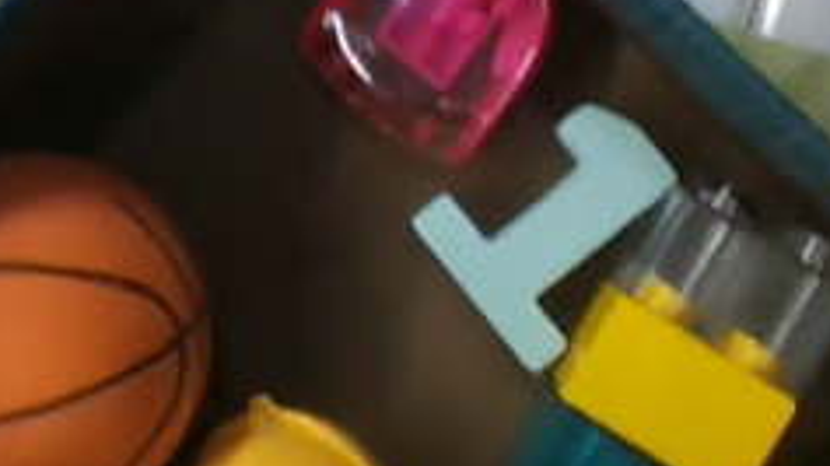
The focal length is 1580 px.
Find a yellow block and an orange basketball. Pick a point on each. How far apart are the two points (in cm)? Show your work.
Yellow block: at (649, 380), depth ≈ 25.3 cm
Orange basketball: at (33, 348), depth ≈ 23.4 cm
Offset across the image ≈ 9.5 cm
Depth offset = 25.3 - 23.4 = 1.9 cm
Straight-line distance = √(offset across the image² + depth offset²) = √(9.5² + 1.9²) = 9.7 cm
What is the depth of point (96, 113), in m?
0.29
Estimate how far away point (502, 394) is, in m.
0.28
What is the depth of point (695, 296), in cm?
25.6
